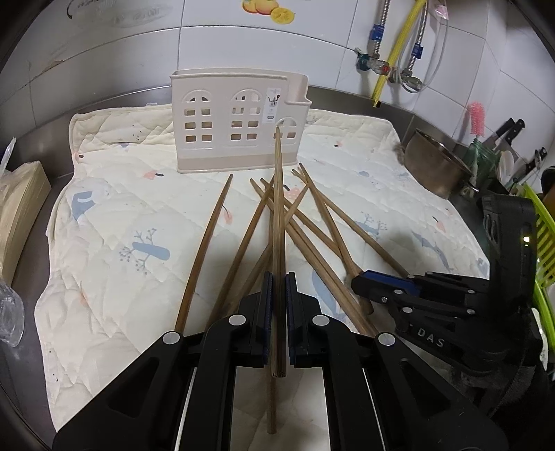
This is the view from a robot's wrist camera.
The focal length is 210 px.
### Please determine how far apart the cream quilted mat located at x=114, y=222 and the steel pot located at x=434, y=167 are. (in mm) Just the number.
551

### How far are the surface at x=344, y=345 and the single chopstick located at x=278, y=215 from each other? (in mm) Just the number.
123

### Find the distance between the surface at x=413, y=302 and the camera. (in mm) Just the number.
119

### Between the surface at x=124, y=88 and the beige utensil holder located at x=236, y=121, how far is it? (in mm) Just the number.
238

